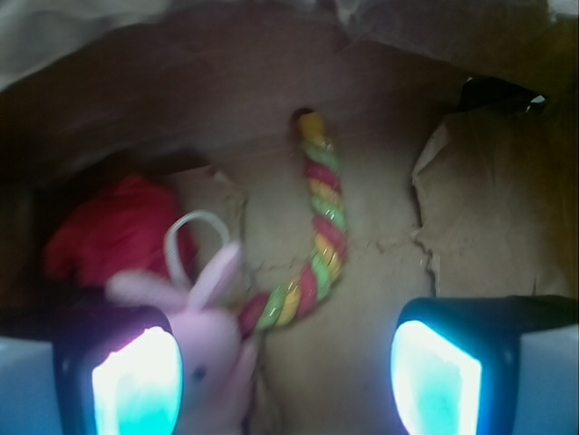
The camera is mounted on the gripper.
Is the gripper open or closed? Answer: It's open.
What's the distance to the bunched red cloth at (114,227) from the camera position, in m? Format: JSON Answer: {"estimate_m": 0.151}
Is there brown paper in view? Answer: Yes, there is.
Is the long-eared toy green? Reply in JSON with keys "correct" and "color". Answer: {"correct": false, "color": "pink"}
